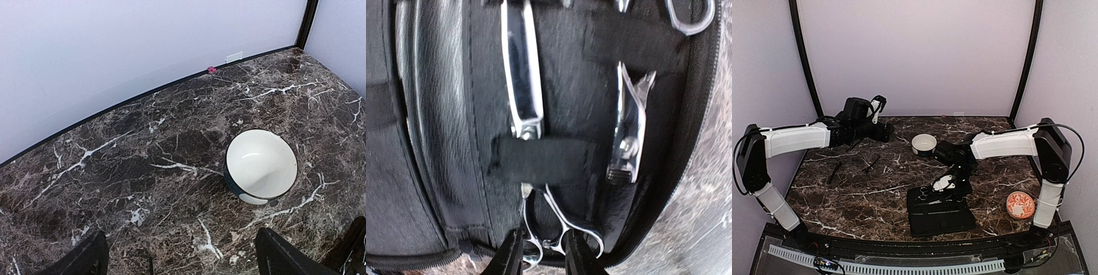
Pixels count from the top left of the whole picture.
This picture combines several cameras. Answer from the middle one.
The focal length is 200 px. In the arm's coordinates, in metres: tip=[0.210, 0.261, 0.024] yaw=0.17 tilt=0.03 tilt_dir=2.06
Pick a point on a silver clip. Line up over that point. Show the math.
Silver clip: at (628, 129)
Going straight down, the gripper lands at: (544, 230)
Offset right in the picture ≈ 0.032 m
Offset up in the picture ≈ 0.061 m
Picture right, in the arm's axes = (cos(yaw), sin(yaw)) = (cos(0.17), sin(0.17)) = (0.986, 0.169)
Picture up, in the arm's axes = (-sin(yaw), cos(yaw)) = (-0.169, 0.986)
Move = offset right * picture right + offset up * picture up = 0.032 * (0.986, 0.169) + 0.061 * (-0.169, 0.986) = (0.021, 0.066) m
Target = tip + move = (0.210, 0.261) + (0.021, 0.066) = (0.231, 0.327) m
Length of the move = sqrt(0.021^2 + 0.066^2) = 0.069 m
Lined up already (within 0.02 m)? 0.069 >= 0.02, so no
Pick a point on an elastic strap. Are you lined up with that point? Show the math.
Elastic strap: at (540, 160)
Going straight down, the gripper lands at: (544, 230)
Offset right in the picture ≈ -0.001 m
Offset up in the picture ≈ 0.049 m
Picture right, in the arm's axes = (cos(yaw), sin(yaw)) = (cos(0.17), sin(0.17)) = (0.986, 0.169)
Picture up, in the arm's axes = (-sin(yaw), cos(yaw)) = (-0.169, 0.986)
Move = offset right * picture right + offset up * picture up = -0.001 * (0.986, 0.169) + 0.049 * (-0.169, 0.986) = (-0.009, 0.048) m
Target = tip + move = (0.210, 0.261) + (-0.009, 0.048) = (0.201, 0.309) m
Length of the move = sqrt((-0.009)^2 + 0.048^2) = 0.049 m
Lined up (within 0.02 m)? 0.049 >= 0.02, so no
